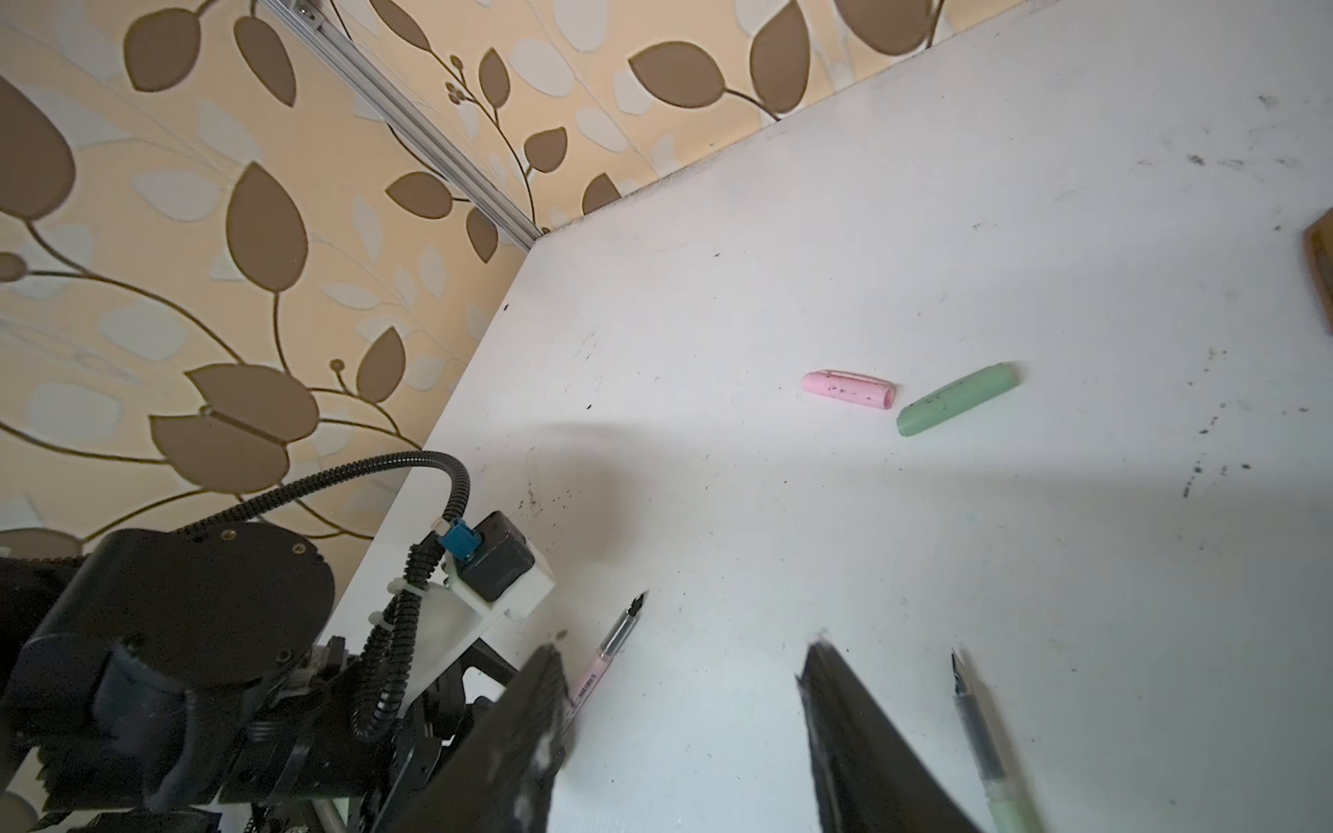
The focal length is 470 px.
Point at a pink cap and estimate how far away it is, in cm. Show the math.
Location: (868, 391)
Edge pixels: (804, 376), (892, 397)
Size in the image = sqrt((892 - 804)**2 + (397 - 376)**2) = 90 px
Real size ~ 5.6 cm
Depth = focal length * real size / size in the image = 470 * 5.6 / 90 = 29.2 cm
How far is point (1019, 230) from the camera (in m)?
0.28
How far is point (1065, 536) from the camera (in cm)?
19.7
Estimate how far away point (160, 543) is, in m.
0.16
